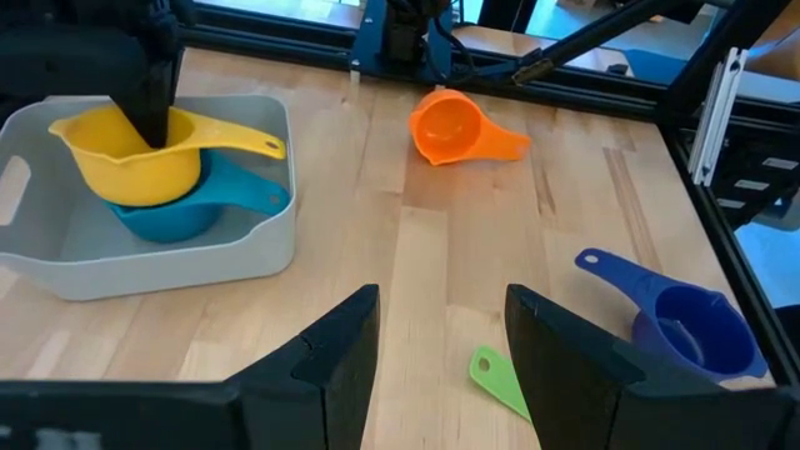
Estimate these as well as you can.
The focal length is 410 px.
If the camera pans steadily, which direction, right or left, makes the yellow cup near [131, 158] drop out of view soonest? Right.
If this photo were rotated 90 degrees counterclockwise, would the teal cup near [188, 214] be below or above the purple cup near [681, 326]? Below.
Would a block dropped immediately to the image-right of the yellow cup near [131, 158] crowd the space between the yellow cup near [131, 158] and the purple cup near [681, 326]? Yes.
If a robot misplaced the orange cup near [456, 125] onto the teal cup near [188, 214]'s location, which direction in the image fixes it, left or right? Right.
